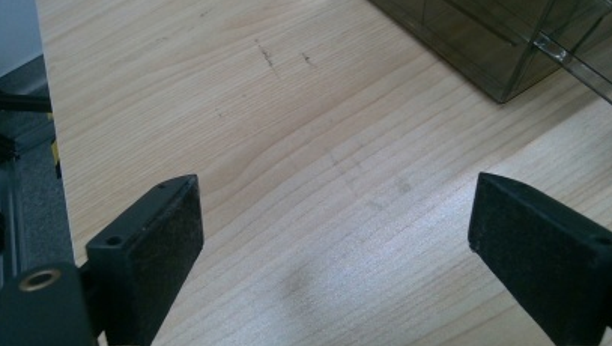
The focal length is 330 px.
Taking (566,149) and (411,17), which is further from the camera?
(411,17)

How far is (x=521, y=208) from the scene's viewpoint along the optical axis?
77 mm

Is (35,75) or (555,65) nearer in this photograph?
(555,65)

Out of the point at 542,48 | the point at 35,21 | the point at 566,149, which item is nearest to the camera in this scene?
the point at 542,48

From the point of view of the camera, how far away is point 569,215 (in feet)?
0.230

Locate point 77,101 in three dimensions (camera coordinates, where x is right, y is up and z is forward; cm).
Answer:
(-16.3, 5.1, 22.8)

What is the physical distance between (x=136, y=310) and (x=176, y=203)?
0.084 feet

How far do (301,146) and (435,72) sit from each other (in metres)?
0.083

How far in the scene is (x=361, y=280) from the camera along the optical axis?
139mm

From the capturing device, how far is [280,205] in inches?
6.36

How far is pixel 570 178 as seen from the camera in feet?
0.460

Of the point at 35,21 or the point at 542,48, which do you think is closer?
the point at 542,48

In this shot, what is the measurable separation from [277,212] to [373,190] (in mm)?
48

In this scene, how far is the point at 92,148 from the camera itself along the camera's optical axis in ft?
0.673

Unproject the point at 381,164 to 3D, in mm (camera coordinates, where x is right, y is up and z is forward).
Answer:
(37, 4, 160)

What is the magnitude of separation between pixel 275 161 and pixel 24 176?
123.7 cm

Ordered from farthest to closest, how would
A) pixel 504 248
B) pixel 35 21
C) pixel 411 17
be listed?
pixel 35 21 > pixel 411 17 > pixel 504 248

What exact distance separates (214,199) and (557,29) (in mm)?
162

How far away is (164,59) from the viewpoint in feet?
0.746

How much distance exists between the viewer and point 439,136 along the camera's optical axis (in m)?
0.160

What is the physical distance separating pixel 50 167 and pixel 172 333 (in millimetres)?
1163

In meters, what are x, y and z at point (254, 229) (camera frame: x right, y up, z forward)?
(-0.025, -0.027, 0.159)

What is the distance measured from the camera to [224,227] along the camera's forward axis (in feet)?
0.533
